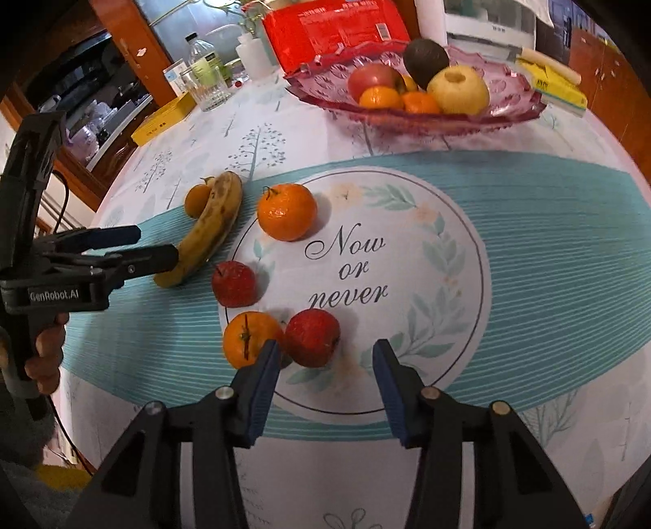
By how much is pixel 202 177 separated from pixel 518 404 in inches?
15.25

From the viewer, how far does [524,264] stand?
14.0 centimetres

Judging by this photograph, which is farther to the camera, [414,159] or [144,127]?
[144,127]

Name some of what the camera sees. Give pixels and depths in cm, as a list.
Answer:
- small red fruit (312, 336): 12.6 cm

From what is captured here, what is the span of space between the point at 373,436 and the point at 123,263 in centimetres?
17.6

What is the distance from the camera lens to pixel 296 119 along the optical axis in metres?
0.278

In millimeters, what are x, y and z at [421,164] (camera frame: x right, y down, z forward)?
(87, -106, 198)

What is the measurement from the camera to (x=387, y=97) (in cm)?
17.4

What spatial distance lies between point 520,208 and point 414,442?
0.202m

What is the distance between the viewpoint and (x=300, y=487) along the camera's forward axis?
0.383 feet

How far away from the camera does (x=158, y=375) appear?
172 millimetres

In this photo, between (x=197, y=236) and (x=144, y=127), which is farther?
(x=144, y=127)

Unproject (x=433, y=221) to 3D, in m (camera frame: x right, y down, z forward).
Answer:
(0.081, -0.044, 0.172)

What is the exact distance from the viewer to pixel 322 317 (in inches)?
5.21

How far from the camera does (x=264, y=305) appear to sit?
0.176 m

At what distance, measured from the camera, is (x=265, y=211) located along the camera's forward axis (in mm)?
168

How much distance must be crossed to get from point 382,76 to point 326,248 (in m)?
0.194

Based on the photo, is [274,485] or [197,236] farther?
[197,236]
